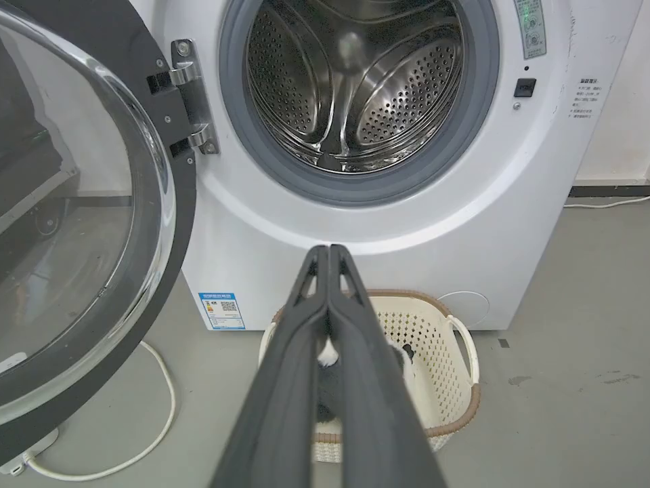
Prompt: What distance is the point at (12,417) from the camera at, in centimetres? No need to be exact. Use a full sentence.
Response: Looking through the camera, the point at (12,417) is about 23 centimetres away.

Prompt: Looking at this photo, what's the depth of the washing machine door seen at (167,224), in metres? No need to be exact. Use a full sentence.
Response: The z-distance from the camera to the washing machine door seen at (167,224) is 0.32 metres.

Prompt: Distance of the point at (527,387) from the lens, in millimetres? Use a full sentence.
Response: Looking through the camera, the point at (527,387) is about 580 millimetres away.

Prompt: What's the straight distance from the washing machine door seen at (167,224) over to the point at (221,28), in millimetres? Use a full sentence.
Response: The point at (221,28) lies at a distance from the washing machine door seen at (167,224) of about 236 millimetres.

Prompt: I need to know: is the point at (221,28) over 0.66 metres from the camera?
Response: No

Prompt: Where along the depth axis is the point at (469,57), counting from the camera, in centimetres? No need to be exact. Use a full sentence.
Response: Looking through the camera, the point at (469,57) is about 37 centimetres away.

